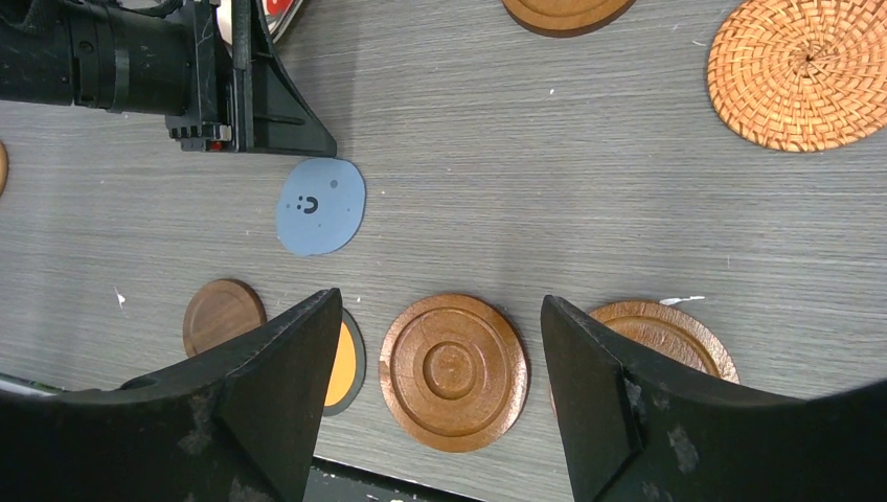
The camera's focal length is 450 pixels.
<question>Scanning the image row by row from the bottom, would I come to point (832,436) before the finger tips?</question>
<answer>Yes.</answer>
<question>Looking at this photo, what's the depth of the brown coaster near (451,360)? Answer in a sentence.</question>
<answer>The depth is 32.2 centimeters.</answer>
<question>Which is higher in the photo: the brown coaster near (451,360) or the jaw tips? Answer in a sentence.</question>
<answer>In the photo, the jaw tips appear higher than the brown coaster near (451,360).</answer>
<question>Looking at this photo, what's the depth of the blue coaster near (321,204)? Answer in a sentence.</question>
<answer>The depth is 37.4 centimeters.</answer>
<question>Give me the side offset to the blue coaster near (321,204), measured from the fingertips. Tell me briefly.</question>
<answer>10.1 centimeters to the left.</answer>
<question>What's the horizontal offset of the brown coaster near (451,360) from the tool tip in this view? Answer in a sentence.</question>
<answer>That's 0.6 centimeters to the right.</answer>
